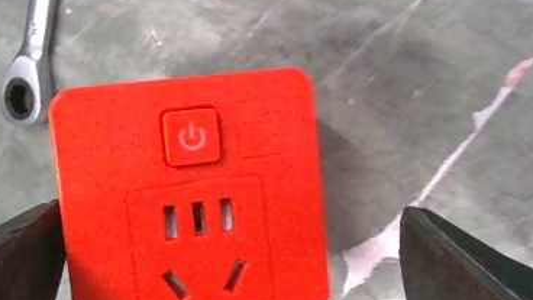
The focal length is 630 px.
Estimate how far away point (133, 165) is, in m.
0.137
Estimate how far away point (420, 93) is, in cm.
17.8
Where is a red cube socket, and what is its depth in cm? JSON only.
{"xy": [189, 151], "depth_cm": 13.8}
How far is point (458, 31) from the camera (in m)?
0.171
